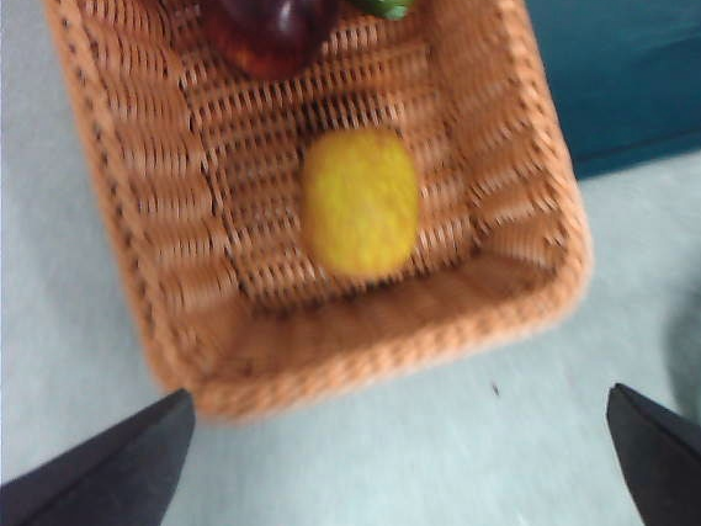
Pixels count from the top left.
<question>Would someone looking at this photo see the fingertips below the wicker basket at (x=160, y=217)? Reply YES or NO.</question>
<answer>YES</answer>
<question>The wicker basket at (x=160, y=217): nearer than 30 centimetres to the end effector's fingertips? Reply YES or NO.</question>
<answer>YES</answer>
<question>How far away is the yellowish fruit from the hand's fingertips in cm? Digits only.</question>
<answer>13.8</answer>
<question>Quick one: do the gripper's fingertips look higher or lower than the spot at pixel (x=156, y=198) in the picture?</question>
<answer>lower</answer>
